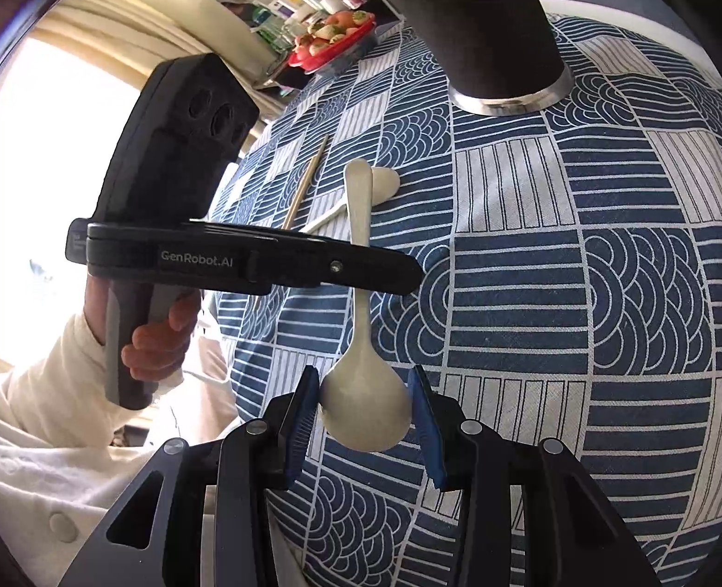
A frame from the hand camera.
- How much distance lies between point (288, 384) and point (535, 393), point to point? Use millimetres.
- Approx. 169 mm.
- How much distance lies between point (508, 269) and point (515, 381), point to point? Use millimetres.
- Approx. 56 mm.
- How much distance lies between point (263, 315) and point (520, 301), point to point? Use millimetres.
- Approx. 218 mm.
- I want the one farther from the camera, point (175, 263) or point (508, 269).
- Point (508, 269).
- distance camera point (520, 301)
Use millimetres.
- Approx. 123 mm.
